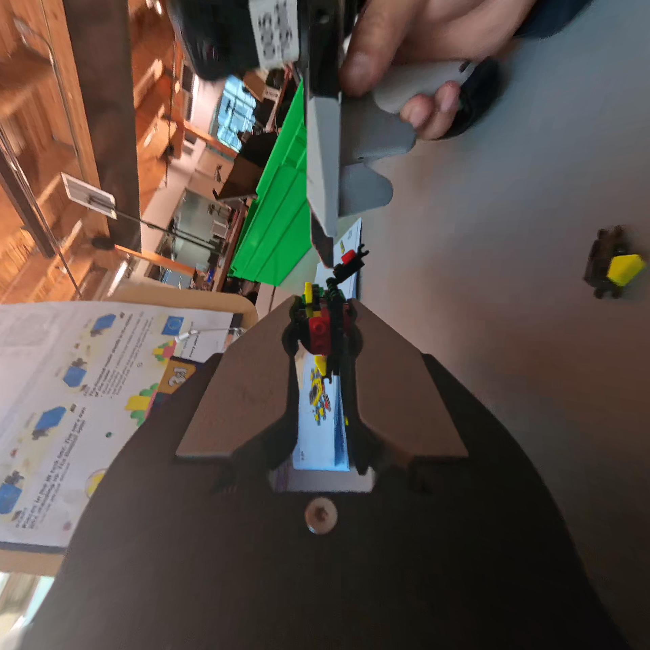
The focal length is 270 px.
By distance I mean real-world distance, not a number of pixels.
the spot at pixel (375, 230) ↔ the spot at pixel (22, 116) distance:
5.566 metres
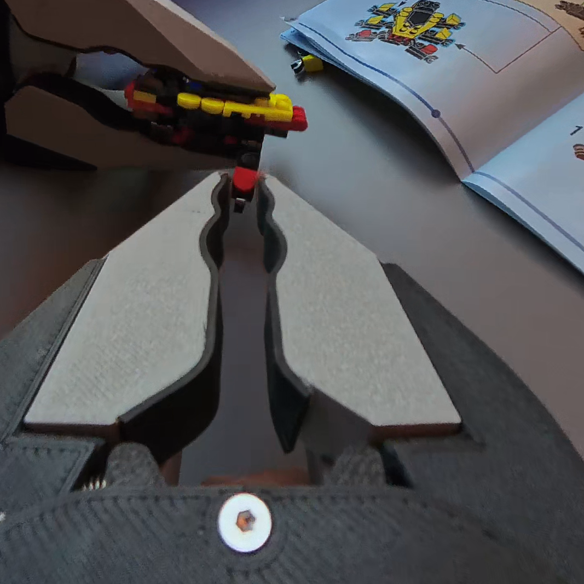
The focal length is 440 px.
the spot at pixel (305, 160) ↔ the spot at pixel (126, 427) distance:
0.155 metres
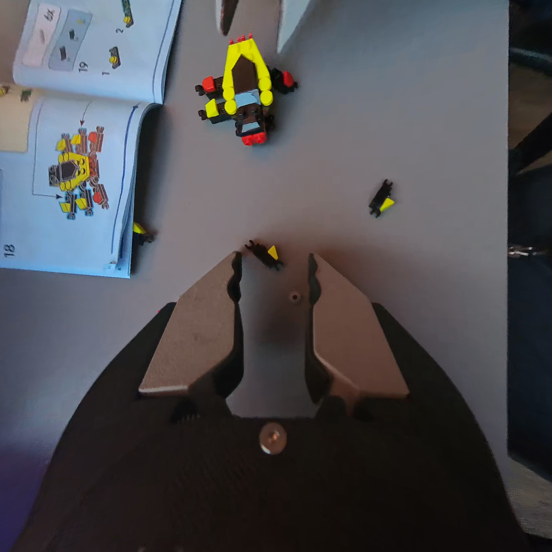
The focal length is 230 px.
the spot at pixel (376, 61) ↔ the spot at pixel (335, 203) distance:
0.123 metres
